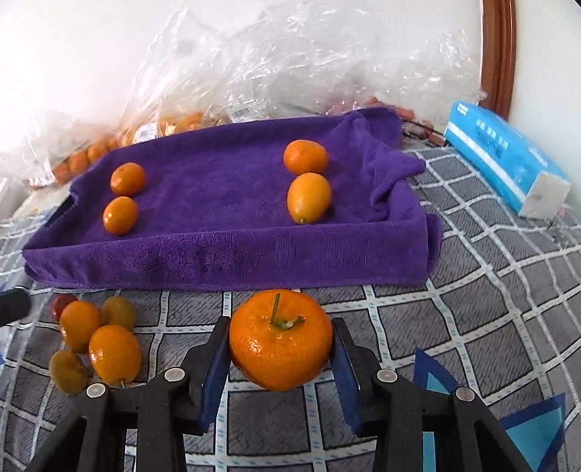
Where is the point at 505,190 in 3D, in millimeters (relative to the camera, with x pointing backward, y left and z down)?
(-200, -210, -49)

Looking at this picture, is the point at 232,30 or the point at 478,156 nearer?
the point at 478,156

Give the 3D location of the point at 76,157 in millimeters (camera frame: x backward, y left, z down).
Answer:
(-349, 372, -147)

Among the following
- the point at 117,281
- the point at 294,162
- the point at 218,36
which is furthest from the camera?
the point at 218,36

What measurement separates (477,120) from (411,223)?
201 mm

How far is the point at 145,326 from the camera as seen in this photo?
144 mm

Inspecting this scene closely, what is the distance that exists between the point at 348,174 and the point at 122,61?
0.459 meters

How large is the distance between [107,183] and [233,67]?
23.7cm

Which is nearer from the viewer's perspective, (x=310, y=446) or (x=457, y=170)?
(x=310, y=446)

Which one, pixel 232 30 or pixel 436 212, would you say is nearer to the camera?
pixel 436 212

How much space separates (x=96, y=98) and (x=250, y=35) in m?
0.325

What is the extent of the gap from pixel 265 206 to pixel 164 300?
0.107 metres

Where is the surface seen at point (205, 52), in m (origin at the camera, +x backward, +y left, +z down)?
(-0.327, 0.124, -0.283)

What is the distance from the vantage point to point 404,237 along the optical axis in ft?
0.462

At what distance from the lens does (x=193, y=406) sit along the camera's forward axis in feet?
0.203

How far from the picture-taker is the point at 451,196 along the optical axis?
0.713ft

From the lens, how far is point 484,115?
0.224 meters

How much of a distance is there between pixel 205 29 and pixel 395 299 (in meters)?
0.404

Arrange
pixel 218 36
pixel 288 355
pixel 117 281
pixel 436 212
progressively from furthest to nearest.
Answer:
pixel 218 36, pixel 436 212, pixel 117 281, pixel 288 355

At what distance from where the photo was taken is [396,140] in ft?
0.950

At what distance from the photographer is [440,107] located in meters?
0.357

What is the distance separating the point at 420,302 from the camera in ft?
0.464

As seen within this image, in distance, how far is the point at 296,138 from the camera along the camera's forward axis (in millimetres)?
298
